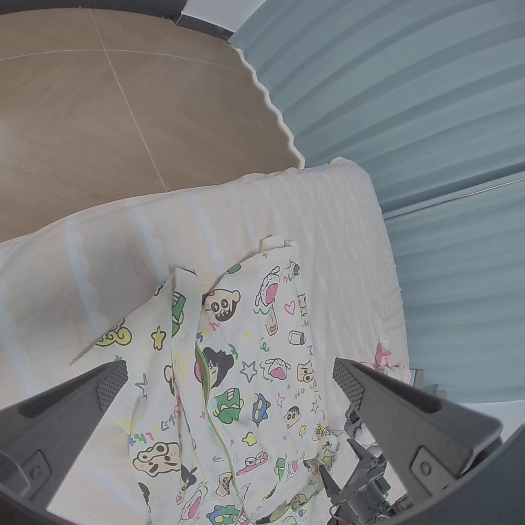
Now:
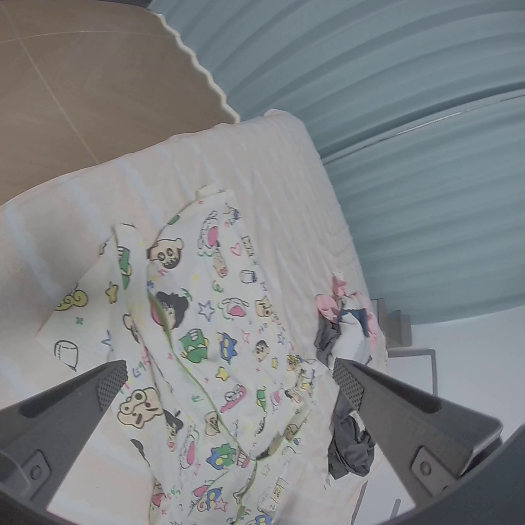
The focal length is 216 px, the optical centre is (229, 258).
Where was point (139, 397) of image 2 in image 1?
[160, 449]
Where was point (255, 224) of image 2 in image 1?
[313, 282]
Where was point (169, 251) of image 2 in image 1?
[224, 302]
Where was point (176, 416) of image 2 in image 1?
[192, 472]
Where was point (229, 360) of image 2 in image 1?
[258, 422]
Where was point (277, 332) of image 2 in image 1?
[313, 400]
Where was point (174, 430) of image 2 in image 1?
[186, 486]
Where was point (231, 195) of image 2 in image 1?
[295, 250]
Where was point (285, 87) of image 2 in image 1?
[353, 136]
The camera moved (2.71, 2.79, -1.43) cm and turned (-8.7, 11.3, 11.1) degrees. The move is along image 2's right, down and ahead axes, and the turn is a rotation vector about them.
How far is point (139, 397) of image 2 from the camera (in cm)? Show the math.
Match in image 1: (160, 449)
Lens distortion: too large to triangulate
Depth ≈ 18.7 cm
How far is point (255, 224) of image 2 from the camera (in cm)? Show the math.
Match in image 1: (313, 282)
Lens distortion: small
Without the rotation = (313, 282) rotated by (8.7, -11.3, -11.1) degrees = (267, 237)
Disparity in y = 237 - 224 = 13 px
Pixels from centre = 237 - 258 = -21 px
Depth = (focal length * move down - pixels from centre * move ahead) / disparity = (216 * 2.79 - (-21) * (-1.43)) / 13 = (602.64 - 30.03) / 13 = 572.61 / 13 = 44.0 cm
